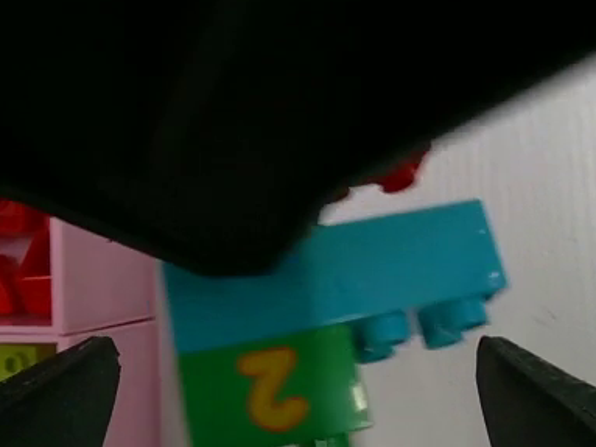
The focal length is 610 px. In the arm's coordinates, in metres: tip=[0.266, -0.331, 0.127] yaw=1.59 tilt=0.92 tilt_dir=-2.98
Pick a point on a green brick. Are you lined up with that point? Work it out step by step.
Green brick: pixel (237, 424)
Where the gripper would land if lowered straight down: (291, 350)
Gap right in the image ~ 0.001 m
Gap up in the image ~ -0.009 m
Image right, in the arm's axes = (cos(yaw), sin(yaw)) = (cos(1.59), sin(1.59)) = (-0.019, 1.000)
Image up, in the arm's axes = (-sin(yaw), cos(yaw)) = (-1.000, -0.019)
Move = gap right * image right + gap up * image up = 0.001 * (-0.019, 1.000) + (-0.009) * (-1.000, -0.019) = (0.009, 0.001) m
Target = tip + move = (0.266, -0.331) + (0.009, 0.001) = (0.275, -0.330) m
Length of the move = sqrt(0.009**2 + 0.001**2) = 0.009 m
Lined up (within 0.02 m)? 0.009 < 0.02, so yes
